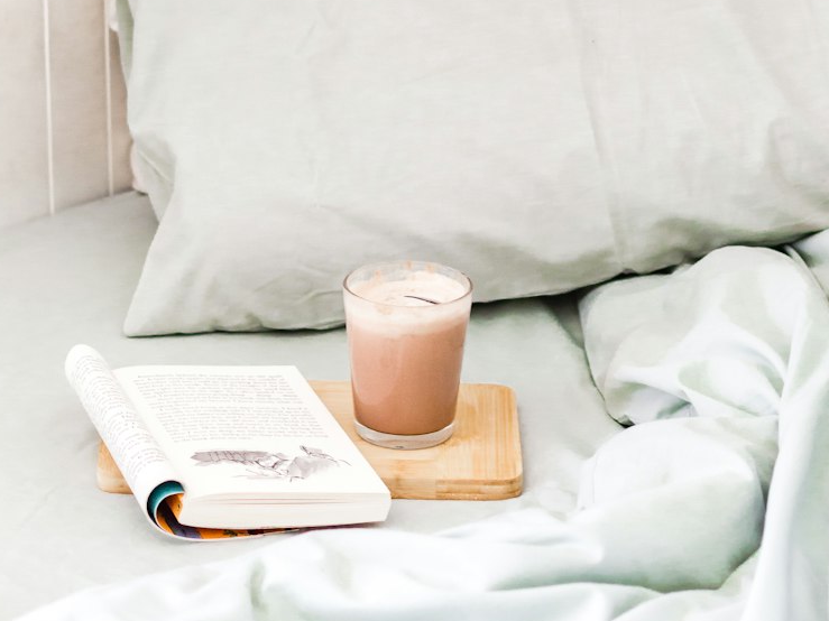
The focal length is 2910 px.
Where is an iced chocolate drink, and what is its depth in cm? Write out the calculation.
Location: (406, 350)
Edge pixels: (404, 447), (407, 262)
Size in the image = √((407 − 404)² + (447 − 262)²) = 185 px
Actual size ≈ 12.2 cm
Depth = focal length × actual size ÷ size in the image = 2910 × 12.2 ÷ 185 = 191.9 cm
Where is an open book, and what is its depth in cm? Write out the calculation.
Location: (228, 447)
Edge pixels: (70, 380), (389, 501)
Size in the image = √((389 − 70)² + (501 − 380)²) = 341 px
Actual size ≈ 21.9 cm
Depth = focal length × actual size ÷ size in the image = 2910 × 21.9 ÷ 341 = 186.9 cm
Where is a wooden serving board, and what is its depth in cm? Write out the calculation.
Location: (421, 467)
Edge pixels: (98, 461), (518, 447)
Size in the image = √((518 − 98)² + (461 − 447)²) = 420 px
Actual size ≈ 27.7 cm
Depth = focal length × actual size ÷ size in the image = 2910 × 27.7 ÷ 420 = 191.9 cm
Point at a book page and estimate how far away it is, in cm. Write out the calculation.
Location: (245, 431)
Edge pixels: (117, 373), (372, 474)
Size in the image = √((372 − 117)² + (474 − 373)²) = 274 px
Actual size ≈ 17.9 cm
Depth = focal length × actual size ÷ size in the image = 2910 × 17.9 ÷ 274 = 190.1 cm
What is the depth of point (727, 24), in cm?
212.4
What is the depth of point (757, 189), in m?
2.10
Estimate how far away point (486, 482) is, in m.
1.90
